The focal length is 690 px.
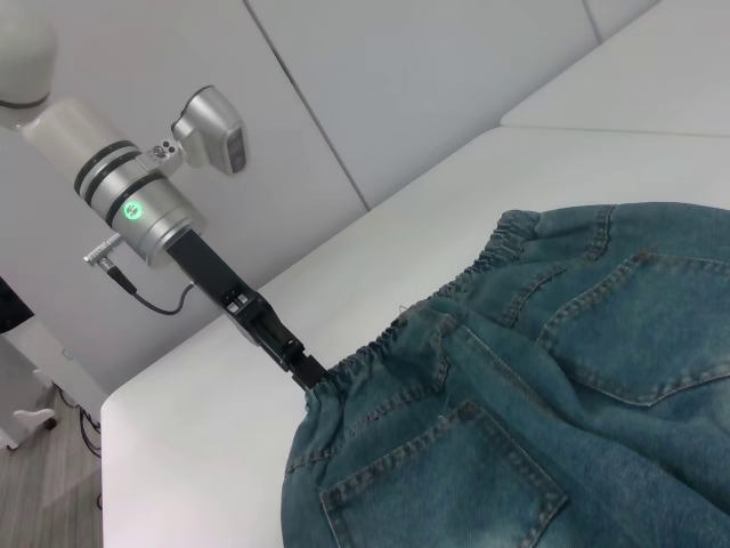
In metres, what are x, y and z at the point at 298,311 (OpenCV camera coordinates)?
(-0.078, 0.037, 0.729)

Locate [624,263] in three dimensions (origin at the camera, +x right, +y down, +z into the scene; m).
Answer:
(0.180, -0.009, 0.496)

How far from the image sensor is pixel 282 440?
1.757 feet

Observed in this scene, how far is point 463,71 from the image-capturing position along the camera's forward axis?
0.86 m

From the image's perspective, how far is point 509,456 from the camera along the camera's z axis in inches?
15.51

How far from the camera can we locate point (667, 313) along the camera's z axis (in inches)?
17.00

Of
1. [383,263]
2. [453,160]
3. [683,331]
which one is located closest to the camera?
[683,331]

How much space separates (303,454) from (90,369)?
0.45 m

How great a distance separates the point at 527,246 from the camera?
0.58 meters

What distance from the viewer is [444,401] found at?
46.4 cm

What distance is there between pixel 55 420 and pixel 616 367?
8.622 ft

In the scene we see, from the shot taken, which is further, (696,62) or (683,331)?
(696,62)

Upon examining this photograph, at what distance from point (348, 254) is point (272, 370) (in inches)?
7.77

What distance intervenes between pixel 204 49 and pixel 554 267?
1.467 ft

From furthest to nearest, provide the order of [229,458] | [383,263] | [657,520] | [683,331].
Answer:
[383,263], [229,458], [683,331], [657,520]

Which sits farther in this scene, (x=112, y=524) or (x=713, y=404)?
(x=112, y=524)

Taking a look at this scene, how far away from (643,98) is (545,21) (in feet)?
0.72

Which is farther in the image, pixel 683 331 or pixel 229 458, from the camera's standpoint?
pixel 229 458

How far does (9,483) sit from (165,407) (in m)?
2.03

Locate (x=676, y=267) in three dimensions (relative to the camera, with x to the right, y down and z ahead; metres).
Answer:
(0.202, -0.005, 0.461)

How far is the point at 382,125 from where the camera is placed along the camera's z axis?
0.85 m

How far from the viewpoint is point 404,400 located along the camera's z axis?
48.4 cm

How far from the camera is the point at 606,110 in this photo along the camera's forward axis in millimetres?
743
